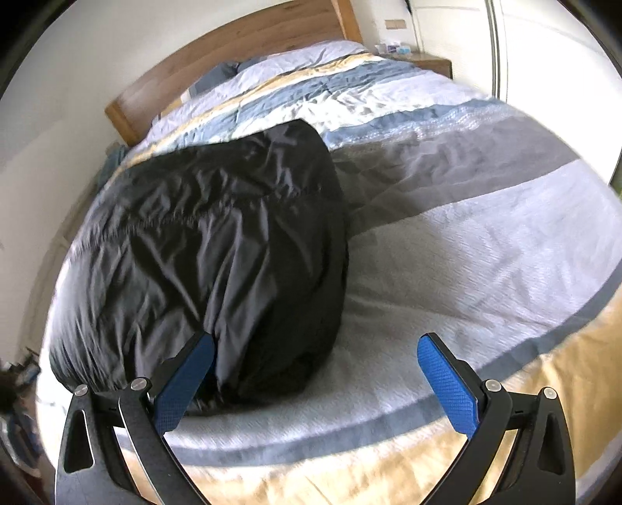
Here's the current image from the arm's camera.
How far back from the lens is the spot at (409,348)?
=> Around 0.171 m.
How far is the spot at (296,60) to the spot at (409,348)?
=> About 1.340 m apart.
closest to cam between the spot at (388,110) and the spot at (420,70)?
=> I'd say the spot at (388,110).
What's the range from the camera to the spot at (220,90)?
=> Looks like 0.963 m.
